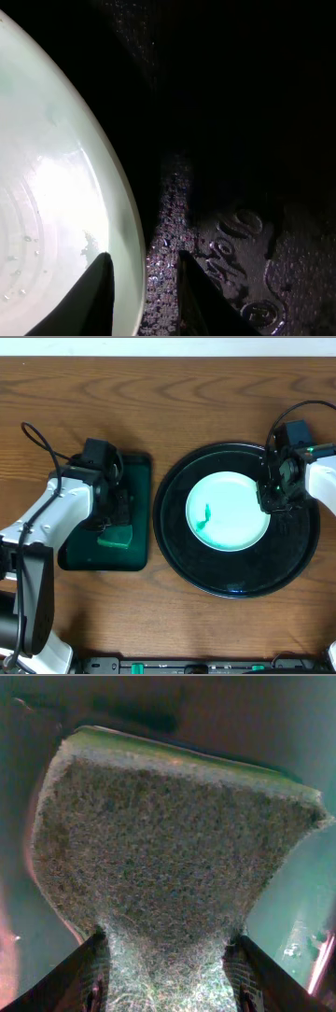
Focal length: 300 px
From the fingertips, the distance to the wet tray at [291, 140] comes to 6.2 cm.
